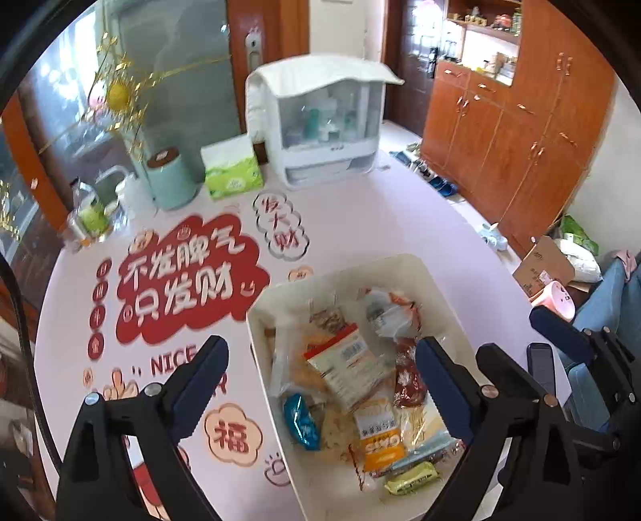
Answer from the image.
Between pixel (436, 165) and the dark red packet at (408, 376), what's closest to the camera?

dark red packet at (408, 376)

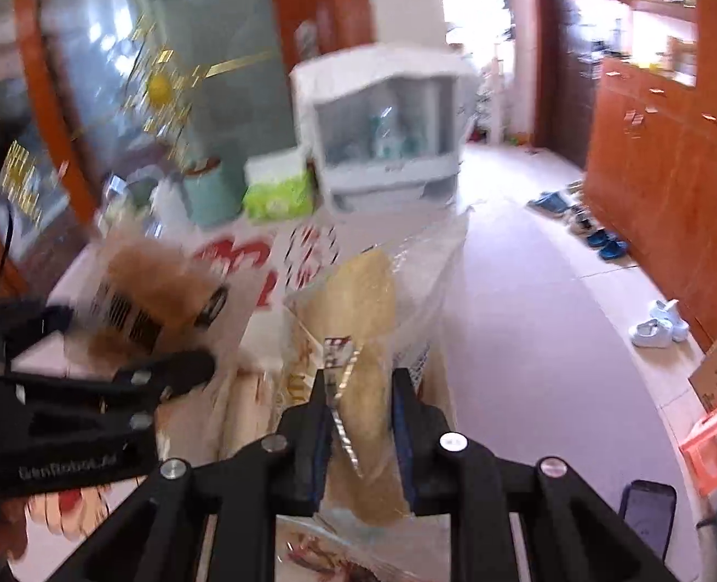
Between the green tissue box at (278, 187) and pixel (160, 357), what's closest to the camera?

pixel (160, 357)

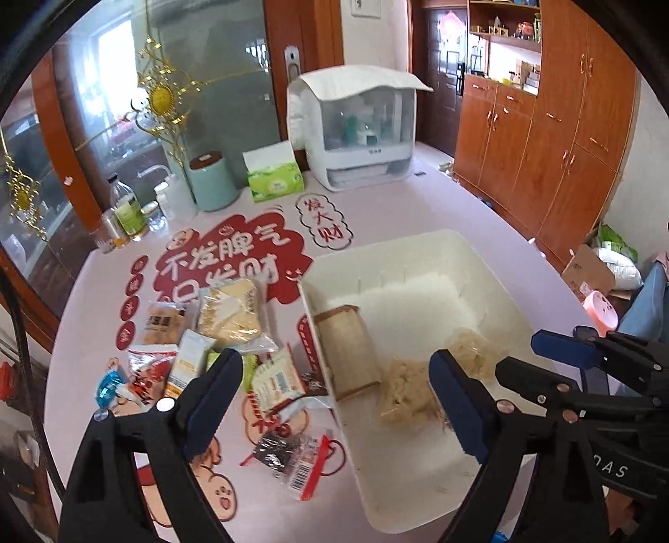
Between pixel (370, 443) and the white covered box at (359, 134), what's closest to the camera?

pixel (370, 443)

